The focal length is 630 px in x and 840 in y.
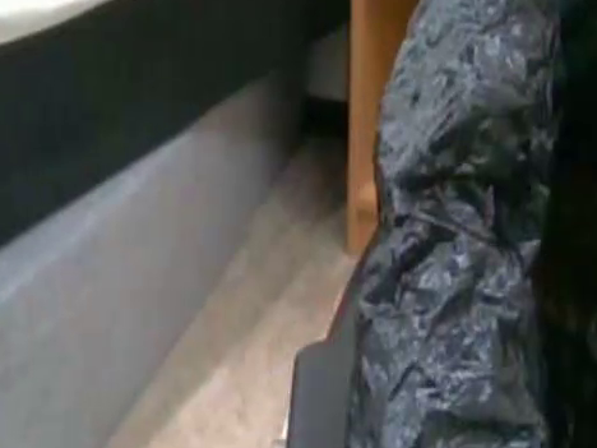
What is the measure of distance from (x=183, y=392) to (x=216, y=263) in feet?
0.56

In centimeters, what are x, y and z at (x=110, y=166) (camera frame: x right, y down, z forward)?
(-16.5, -3.7, 56.8)

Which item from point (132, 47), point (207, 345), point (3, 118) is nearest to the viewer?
point (3, 118)

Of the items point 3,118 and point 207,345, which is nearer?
point 3,118

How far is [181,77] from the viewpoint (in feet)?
2.06

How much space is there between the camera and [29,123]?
46.9 centimetres

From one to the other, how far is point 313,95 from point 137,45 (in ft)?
2.13

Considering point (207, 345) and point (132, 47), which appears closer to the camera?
point (132, 47)

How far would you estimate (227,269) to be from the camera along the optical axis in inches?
32.41

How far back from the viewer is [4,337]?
462 mm

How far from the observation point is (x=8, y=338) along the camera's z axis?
46.4 cm

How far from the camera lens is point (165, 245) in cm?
65.9

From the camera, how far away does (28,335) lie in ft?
1.59

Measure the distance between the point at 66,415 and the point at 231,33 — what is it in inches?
13.21

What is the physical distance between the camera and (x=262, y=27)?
0.74 metres

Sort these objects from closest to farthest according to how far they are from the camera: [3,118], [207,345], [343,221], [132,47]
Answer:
[3,118] → [132,47] → [207,345] → [343,221]

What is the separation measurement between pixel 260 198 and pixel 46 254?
0.47 m

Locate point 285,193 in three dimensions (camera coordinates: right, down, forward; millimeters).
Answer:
(-20, -34, 990)

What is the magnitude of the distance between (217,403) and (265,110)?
0.39 m

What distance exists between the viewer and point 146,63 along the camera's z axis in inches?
22.51

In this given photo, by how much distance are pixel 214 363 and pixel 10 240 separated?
0.26 metres

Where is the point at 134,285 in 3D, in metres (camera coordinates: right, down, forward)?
(-0.158, 0.045, 0.611)
